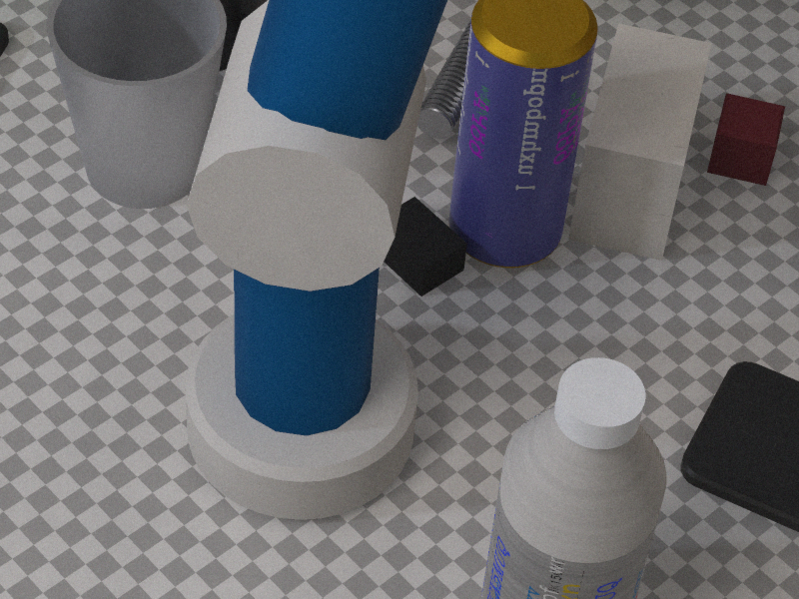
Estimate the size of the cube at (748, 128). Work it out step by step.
Real size: about 3.8 cm
Edges: (737, 179), (755, 100)
Size in the image = sqrt((755 - 737)^2 + (179 - 100)^2) = 81 px
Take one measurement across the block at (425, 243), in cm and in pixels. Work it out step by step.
Real size: about 3.1 cm
Edges: (398, 274), (445, 223)
Size in the image = sqrt((445 - 398)^2 + (274 - 223)^2) = 69 px
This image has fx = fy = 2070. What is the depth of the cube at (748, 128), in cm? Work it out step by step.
Depth = focal length * real size / size in the image = 2070 * 3.8 / 81 = 97.1 cm
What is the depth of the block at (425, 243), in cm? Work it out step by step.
Depth = focal length * real size / size in the image = 2070 * 3.1 / 69 = 93.0 cm
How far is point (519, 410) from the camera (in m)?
0.90
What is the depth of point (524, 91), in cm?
85.8
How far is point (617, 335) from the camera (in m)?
0.93
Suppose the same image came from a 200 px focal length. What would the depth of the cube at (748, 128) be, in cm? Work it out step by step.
Depth = focal length * real size / size in the image = 200 * 3.8 / 81 = 9.4 cm
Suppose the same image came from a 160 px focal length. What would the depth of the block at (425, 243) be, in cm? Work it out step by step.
Depth = focal length * real size / size in the image = 160 * 3.1 / 69 = 7.2 cm
